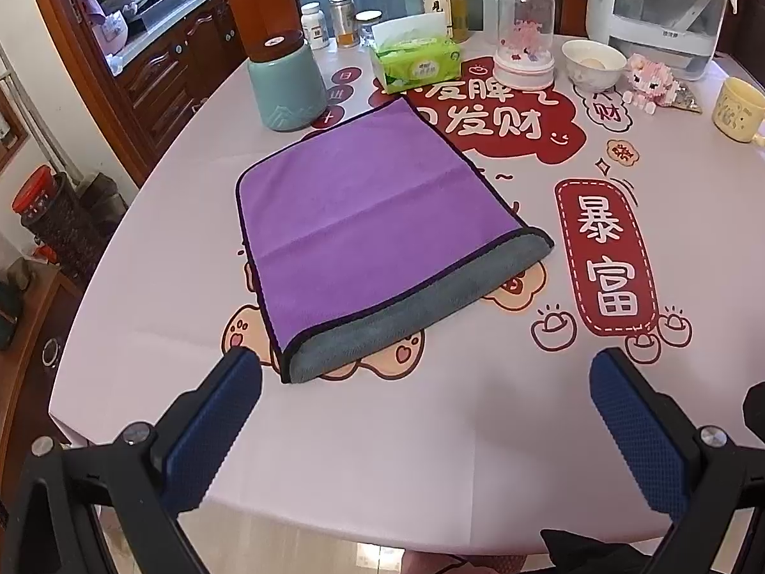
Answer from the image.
Question: If the teal jar at pixel column 290, row 93 rested centered on top of the purple towel at pixel column 372, row 229, would it hide the purple towel at pixel column 372, row 229 from a camera looking straight down?
Answer: no

Question: If y increases upward from the bottom of the image, is the y of the teal jar at pixel column 290, row 93 minus the y of the white appliance at pixel column 659, row 6 positive or negative?
Answer: negative

Question: Sweeping a sheet leftward across the whole view, which ends up covered first: the teal jar at pixel column 290, row 93 or the yellow mug at pixel column 741, row 107?
Answer: the yellow mug

